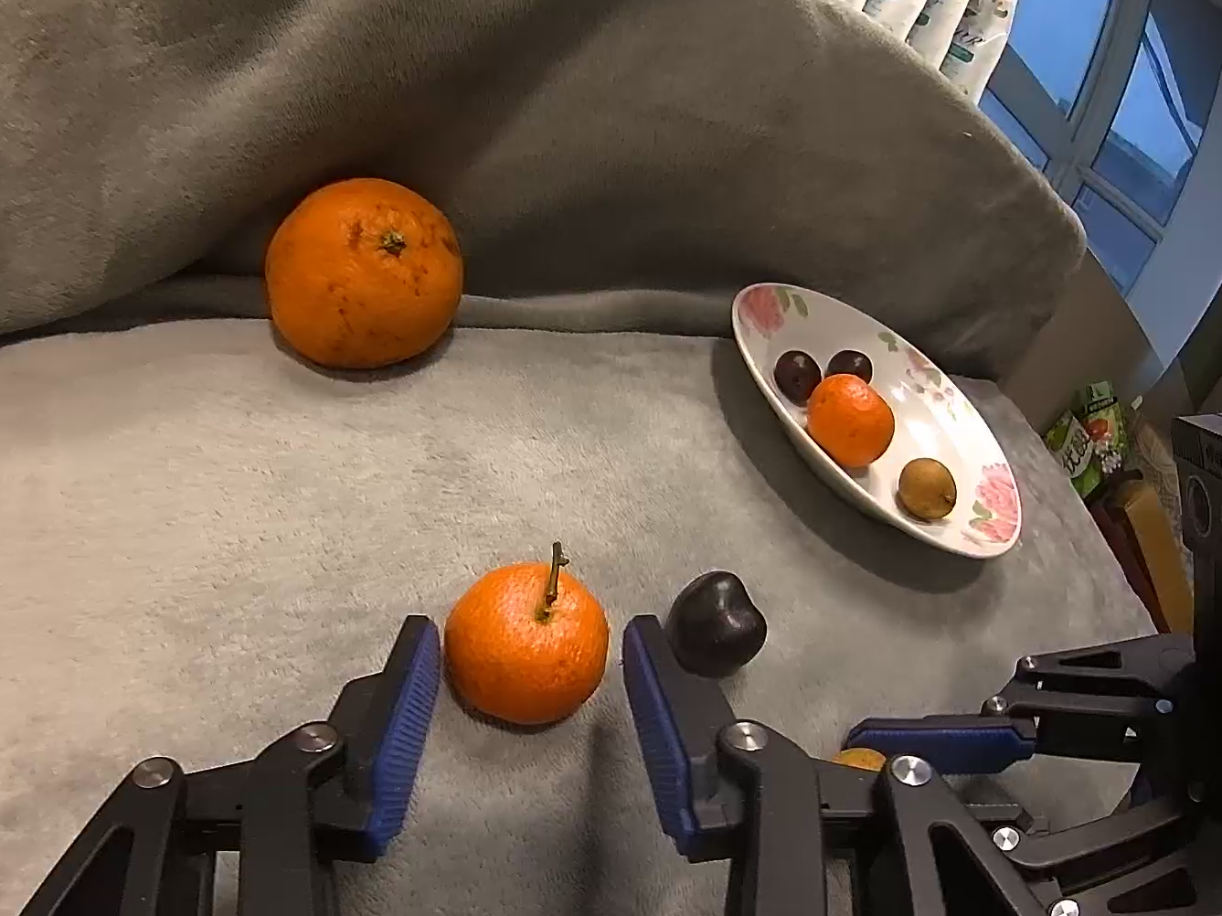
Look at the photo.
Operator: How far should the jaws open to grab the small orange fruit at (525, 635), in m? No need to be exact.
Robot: about 0.04 metres
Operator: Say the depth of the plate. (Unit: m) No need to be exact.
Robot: about 0.26 metres
